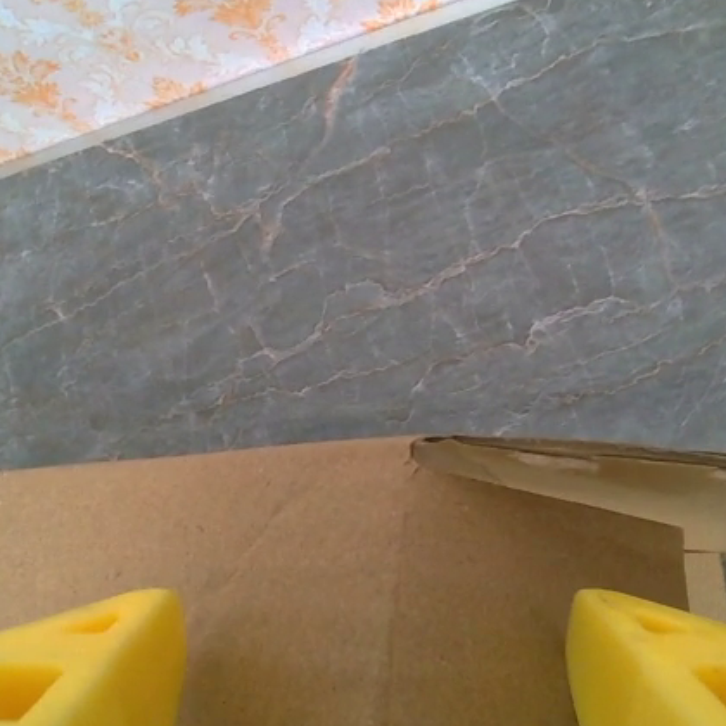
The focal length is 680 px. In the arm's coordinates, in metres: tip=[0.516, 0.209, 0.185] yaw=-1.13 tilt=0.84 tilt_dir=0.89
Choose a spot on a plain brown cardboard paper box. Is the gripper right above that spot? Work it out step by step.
Plain brown cardboard paper box: pixel (375, 597)
Spot straight below the gripper: (376, 620)
Gap right in the image ≈ -0.001 m
Gap up in the image ≈ 0.003 m
Image right, in the arm's axes = (cos(yaw), sin(yaw)) = (cos(-1.13), sin(-1.13)) = (0.427, -0.904)
Image up, in the arm's axes = (-sin(yaw), cos(yaw)) = (0.904, 0.427)
Move = gap right · image right + gap up · image up = -0.001 · (0.427, -0.904) + 0.003 · (0.904, 0.427) = (0.002, 0.002) m
Target = tip + move = (0.516, 0.209) + (0.002, 0.002) = (0.518, 0.211) m
Length of the move = √(0.002² + 0.002²) = 0.003 m
Lined up (within 0.02 m)? 0.003 < 0.02, so yes
